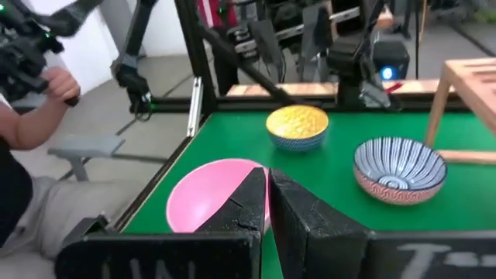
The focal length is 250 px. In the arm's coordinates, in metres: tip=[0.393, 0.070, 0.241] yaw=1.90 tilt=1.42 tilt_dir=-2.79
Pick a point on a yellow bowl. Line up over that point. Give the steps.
Yellow bowl: pixel (296, 125)
Where the gripper would land: below the image
Offset right in the image ≈ 0.065 m
Offset up in the image ≈ 0.372 m
Image right, in the arm's axes = (cos(yaw), sin(yaw)) = (cos(1.90), sin(1.90)) = (-0.323, 0.946)
Image up, in the arm's axes = (-sin(yaw), cos(yaw)) = (-0.946, -0.323)
Move = offset right × image right + offset up × image up = 0.065 × (-0.323, 0.946) + 0.372 × (-0.946, -0.323) = (-0.373, -0.059) m
Goal = tip + move = (0.393, 0.070) + (-0.373, -0.059) = (0.020, 0.011) m
Length of the move = √((-0.373)² + (-0.059)²) = 0.378 m
Lined up to begin with (within 0.02 m)? 0.378 ≥ 0.02, so no
